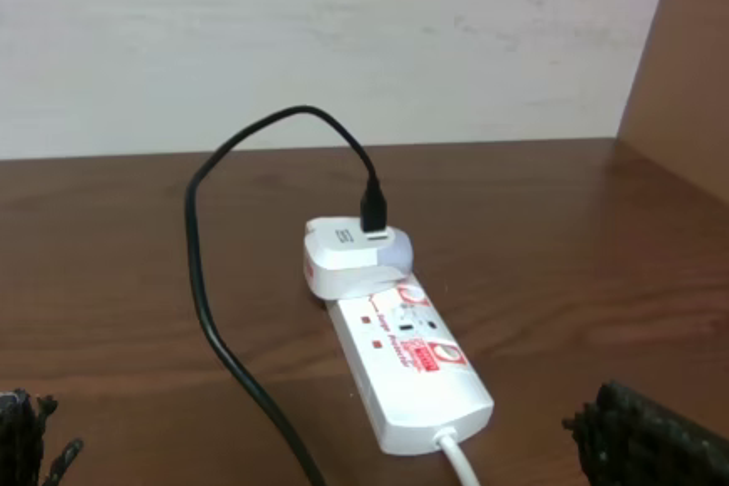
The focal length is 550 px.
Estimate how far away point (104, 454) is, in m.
0.28
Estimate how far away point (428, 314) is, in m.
0.34
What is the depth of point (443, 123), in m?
0.66
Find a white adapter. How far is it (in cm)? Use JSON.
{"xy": [357, 262], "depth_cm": 34.6}
